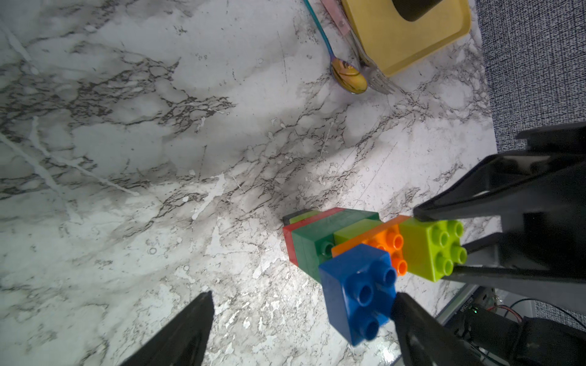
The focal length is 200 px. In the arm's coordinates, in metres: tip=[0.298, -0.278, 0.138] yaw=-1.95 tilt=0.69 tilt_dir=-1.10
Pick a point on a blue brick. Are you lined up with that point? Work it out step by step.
Blue brick: at (357, 288)
Spot straight below the gripper: (240, 244)
Gap right in the image ≈ 0.012 m
Gap up in the image ≈ 0.012 m, after correcting for the viewing angle (in raw pixels, the point is below the landing spot)
Image right, in the arm's axes = (cos(yaw), sin(yaw)) = (cos(-1.95), sin(-1.95)) = (-0.370, -0.929)
Image up, in the arm's axes = (-sin(yaw), cos(yaw)) = (0.929, -0.370)
Move = gap right × image right + gap up × image up = 0.012 × (-0.370, -0.929) + 0.012 × (0.929, -0.370) = (0.007, -0.016) m
New position = tip + move = (0.298, -0.278) + (0.007, -0.016) = (0.305, -0.294) m
Distance to move = √(0.007² + (-0.016)²) = 0.017 m
Lined up (within 0.02 m)? 0.017 < 0.02, so yes
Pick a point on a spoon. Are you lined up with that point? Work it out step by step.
Spoon: at (348, 76)
Spot straight below the gripper: (240, 244)
Gap right in the image ≈ 0.123 m
Gap up in the image ≈ 0.179 m
Image right, in the arm's axes = (cos(yaw), sin(yaw)) = (cos(-1.95), sin(-1.95)) = (-0.370, -0.929)
Image up, in the arm's axes = (-sin(yaw), cos(yaw)) = (0.929, -0.370)
Move = gap right × image right + gap up × image up = 0.123 × (-0.370, -0.929) + 0.179 × (0.929, -0.370) = (0.121, -0.180) m
New position = tip + move = (0.298, -0.278) + (0.121, -0.180) = (0.419, -0.458) m
Distance to move = √(0.121² + (-0.180)²) = 0.217 m
Lined up (within 0.02 m)? 0.217 ≥ 0.02, so no
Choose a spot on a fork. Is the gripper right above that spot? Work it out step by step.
Fork: at (380, 84)
Spot straight below the gripper: (240, 244)
Gap right in the image ≈ 0.188 m
Gap up in the image ≈ 0.188 m
Image right, in the arm's axes = (cos(yaw), sin(yaw)) = (cos(-1.95), sin(-1.95)) = (-0.370, -0.929)
Image up, in the arm's axes = (-sin(yaw), cos(yaw)) = (0.929, -0.370)
Move = gap right × image right + gap up × image up = 0.188 × (-0.370, -0.929) + 0.188 × (0.929, -0.370) = (0.105, -0.244) m
New position = tip + move = (0.298, -0.278) + (0.105, -0.244) = (0.403, -0.522) m
Distance to move = √(0.105² + (-0.244)²) = 0.266 m
Lined up (within 0.02 m)? 0.266 ≥ 0.02, so no
